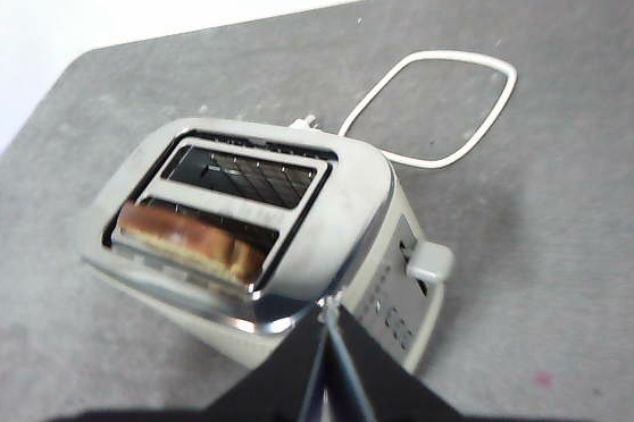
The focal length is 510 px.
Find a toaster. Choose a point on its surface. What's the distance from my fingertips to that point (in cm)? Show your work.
Where the fingertips would meet: at (336, 313), depth ~ 13.4 cm
Toaster: at (233, 225), depth ~ 35.2 cm
Ahead = object depth - fingertip depth = 35.2 - 13.4 = 21.8 cm
Right of the fingertips ~ -7.1 cm
Down from the fingertips ~ -1.9 cm
Distance = sqrt(ahead**2 + right**2 + down**2) = sqrt(21.8**2 + (-7.1)**2 + (-1.9)**2) = 23.0 cm
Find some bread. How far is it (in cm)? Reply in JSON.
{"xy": [208, 247], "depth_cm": 31.1}
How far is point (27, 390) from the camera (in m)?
0.59
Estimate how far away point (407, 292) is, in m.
0.37
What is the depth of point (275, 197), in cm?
43.0
